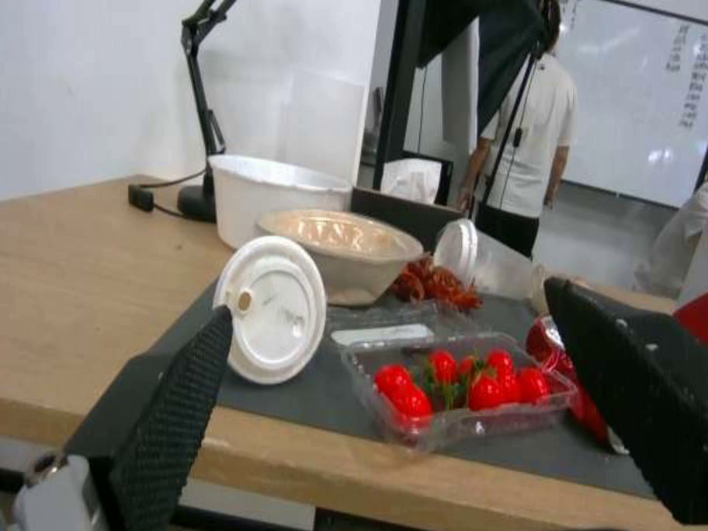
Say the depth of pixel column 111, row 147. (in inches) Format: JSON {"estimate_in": 32.3}
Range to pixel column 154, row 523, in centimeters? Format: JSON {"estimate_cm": 7.4}
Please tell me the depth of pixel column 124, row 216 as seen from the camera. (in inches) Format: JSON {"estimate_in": 22.5}
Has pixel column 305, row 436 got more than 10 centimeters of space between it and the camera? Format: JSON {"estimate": true}
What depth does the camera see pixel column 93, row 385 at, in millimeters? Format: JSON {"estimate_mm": 252}
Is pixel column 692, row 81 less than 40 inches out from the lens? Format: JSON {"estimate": false}
